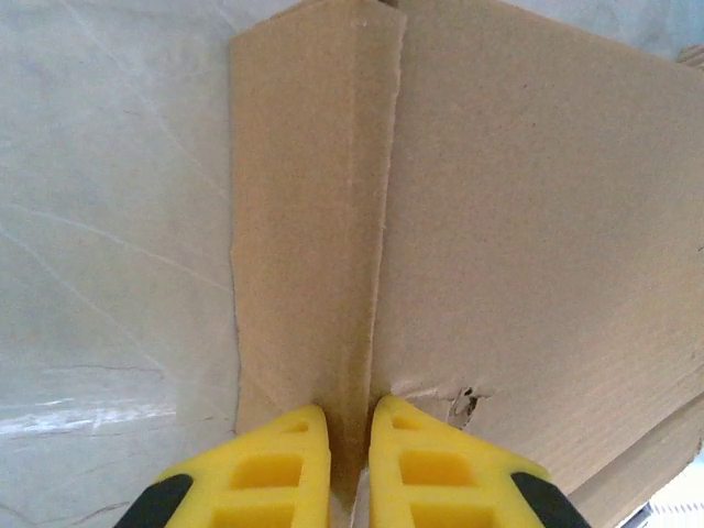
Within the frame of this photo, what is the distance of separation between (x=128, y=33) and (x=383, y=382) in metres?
0.089

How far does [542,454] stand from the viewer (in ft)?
0.523

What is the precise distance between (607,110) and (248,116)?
0.306 ft

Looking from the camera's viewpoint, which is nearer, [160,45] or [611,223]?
[160,45]

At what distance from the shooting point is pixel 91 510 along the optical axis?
110 millimetres

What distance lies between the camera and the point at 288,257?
92 millimetres

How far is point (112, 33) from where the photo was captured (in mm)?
85

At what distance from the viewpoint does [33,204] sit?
85 millimetres

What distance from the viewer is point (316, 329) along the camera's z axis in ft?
0.289

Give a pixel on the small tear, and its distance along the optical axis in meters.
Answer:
(469,396), 0.116 meters

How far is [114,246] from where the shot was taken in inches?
3.78

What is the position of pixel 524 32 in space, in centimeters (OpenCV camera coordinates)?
(3.6, -4.7, 8.7)

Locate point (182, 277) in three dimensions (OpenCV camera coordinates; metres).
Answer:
(-0.041, 0.003, 0.108)

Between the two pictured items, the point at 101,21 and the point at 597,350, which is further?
the point at 597,350

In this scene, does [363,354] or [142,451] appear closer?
[363,354]

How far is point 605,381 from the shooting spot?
0.172m

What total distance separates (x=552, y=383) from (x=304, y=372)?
0.094m

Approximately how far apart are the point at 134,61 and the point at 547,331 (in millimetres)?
129
